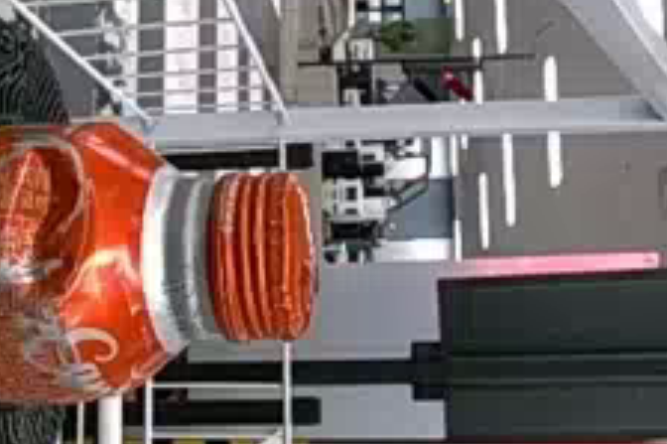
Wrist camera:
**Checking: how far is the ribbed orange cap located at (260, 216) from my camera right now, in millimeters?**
About 131 mm.

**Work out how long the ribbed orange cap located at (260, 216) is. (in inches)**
I'd say 1.3 in.

